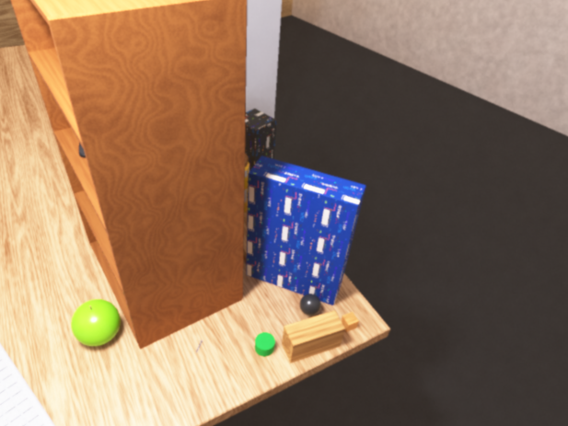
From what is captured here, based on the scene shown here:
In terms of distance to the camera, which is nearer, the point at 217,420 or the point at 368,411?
the point at 217,420

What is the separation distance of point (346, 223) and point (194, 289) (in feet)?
0.957

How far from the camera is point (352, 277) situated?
218.5cm

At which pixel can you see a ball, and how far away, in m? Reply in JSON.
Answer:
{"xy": [310, 305], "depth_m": 0.851}

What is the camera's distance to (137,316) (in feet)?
2.420

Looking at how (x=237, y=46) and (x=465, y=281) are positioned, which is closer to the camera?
(x=237, y=46)

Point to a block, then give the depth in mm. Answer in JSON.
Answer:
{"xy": [312, 336], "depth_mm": 773}

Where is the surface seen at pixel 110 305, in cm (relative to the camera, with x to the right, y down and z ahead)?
(-31.1, 16.5, 78.8)

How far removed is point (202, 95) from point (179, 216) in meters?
0.192

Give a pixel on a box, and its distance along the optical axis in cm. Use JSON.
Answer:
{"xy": [300, 227], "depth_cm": 79.5}

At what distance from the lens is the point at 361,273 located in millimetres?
2207

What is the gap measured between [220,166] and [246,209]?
0.440m

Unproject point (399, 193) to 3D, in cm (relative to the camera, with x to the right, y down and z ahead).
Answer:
(70.7, -11.7, 270.4)

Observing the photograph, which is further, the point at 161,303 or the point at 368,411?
the point at 368,411

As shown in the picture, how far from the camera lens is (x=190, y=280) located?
0.760 metres

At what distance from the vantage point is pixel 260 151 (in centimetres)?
104.6

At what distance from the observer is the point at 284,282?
2.991 ft

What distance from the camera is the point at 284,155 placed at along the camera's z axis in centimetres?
291.2

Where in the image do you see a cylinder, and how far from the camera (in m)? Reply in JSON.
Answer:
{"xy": [264, 344], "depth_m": 0.797}

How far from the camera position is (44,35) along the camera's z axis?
2.229 ft

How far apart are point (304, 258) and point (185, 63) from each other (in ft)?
1.459
